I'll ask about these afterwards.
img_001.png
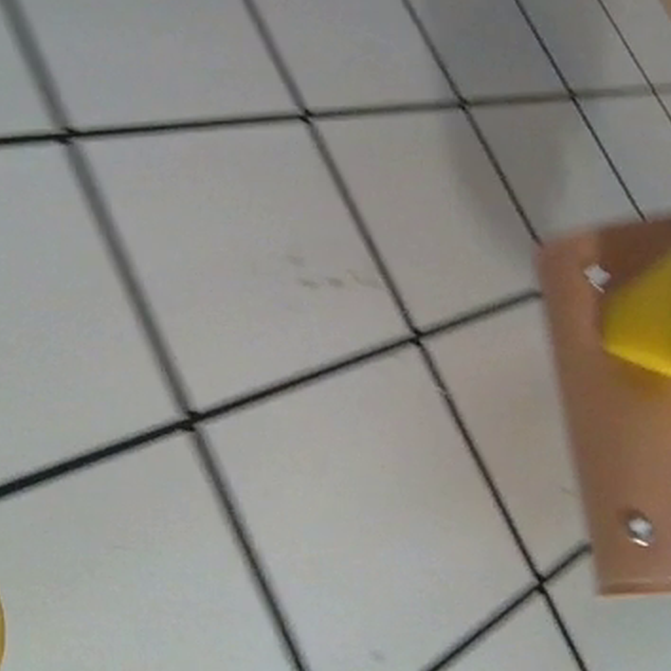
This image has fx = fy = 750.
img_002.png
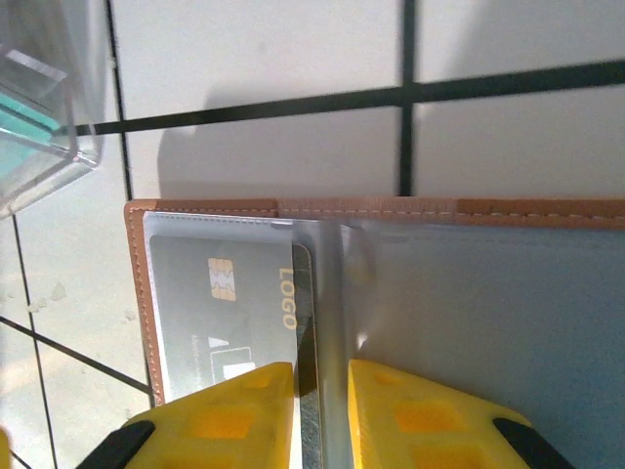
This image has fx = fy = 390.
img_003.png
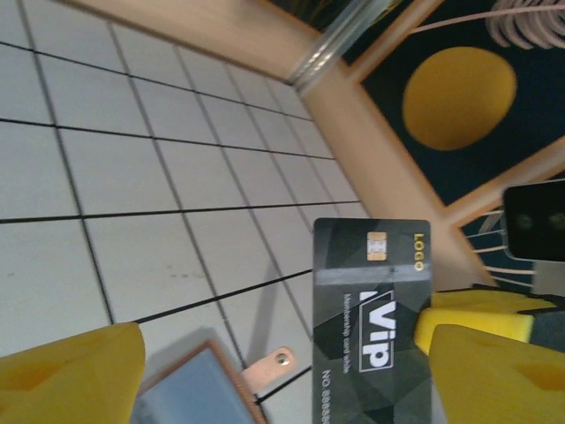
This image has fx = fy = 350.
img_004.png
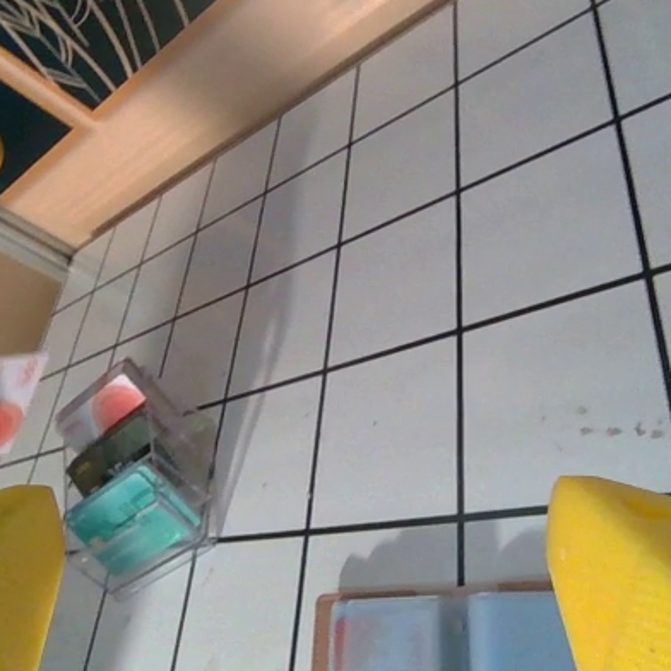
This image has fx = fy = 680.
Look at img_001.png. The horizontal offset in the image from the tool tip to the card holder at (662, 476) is 8.1 centimeters to the right.
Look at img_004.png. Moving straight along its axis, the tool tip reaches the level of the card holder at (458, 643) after 11.2 centimeters.
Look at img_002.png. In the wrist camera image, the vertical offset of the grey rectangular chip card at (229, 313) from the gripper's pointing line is 0.9 centimeters up.
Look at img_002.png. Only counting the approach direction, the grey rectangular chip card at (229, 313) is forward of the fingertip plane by 1.5 centimeters.
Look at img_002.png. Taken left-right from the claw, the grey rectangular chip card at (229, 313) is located 2.4 centimeters to the left.
